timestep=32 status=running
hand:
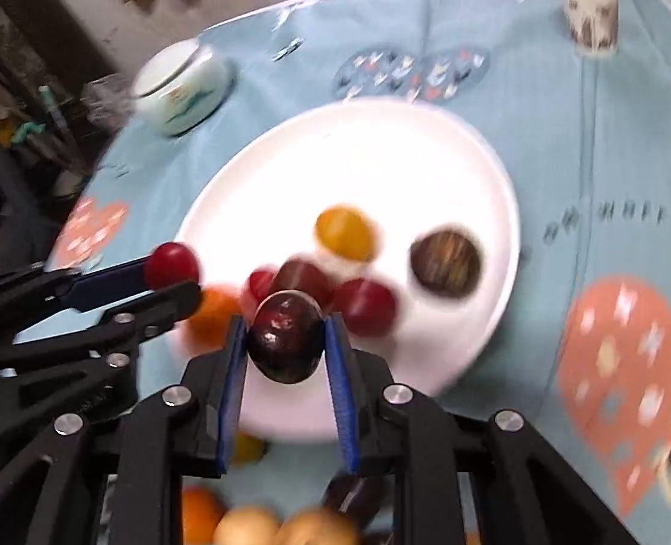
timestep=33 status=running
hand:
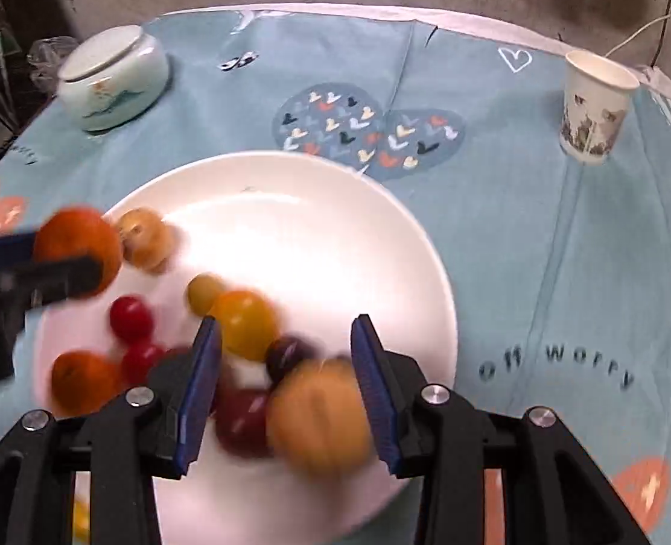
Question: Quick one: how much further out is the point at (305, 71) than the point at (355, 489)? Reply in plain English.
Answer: The point at (305, 71) is more remote from the camera than the point at (355, 489) by 0.190 metres.

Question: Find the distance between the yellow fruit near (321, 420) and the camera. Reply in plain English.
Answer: In camera coordinates, the yellow fruit near (321, 420) has a depth of 0.139 metres.

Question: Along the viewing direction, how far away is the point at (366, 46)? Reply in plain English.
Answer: From the lens, the point at (366, 46) is about 0.357 metres away.

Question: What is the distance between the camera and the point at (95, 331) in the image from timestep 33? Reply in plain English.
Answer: The distance from the camera to the point at (95, 331) in the image from timestep 33 is 0.213 metres.

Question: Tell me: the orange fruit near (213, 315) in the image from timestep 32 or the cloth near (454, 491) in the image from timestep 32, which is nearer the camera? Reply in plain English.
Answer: Between the orange fruit near (213, 315) in the image from timestep 32 and the cloth near (454, 491) in the image from timestep 32, the one that comes first in depth is the cloth.

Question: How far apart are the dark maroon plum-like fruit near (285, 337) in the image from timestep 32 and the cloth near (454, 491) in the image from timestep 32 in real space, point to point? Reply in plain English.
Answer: The straight-line distance between the dark maroon plum-like fruit near (285, 337) in the image from timestep 32 and the cloth near (454, 491) in the image from timestep 32 is 0.069 metres.

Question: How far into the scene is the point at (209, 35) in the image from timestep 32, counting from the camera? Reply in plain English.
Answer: The distance from the camera to the point at (209, 35) in the image from timestep 32 is 0.561 metres.

